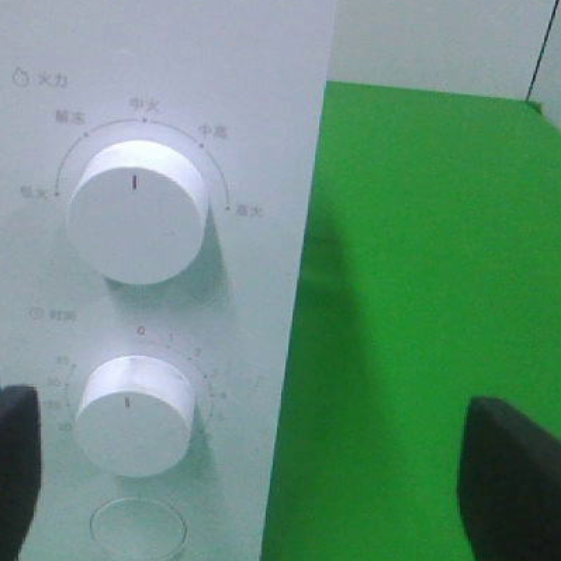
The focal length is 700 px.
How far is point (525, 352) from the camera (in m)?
0.45
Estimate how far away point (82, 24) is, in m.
0.17
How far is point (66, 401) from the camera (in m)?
0.23
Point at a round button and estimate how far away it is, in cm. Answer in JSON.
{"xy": [137, 529], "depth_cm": 25.5}
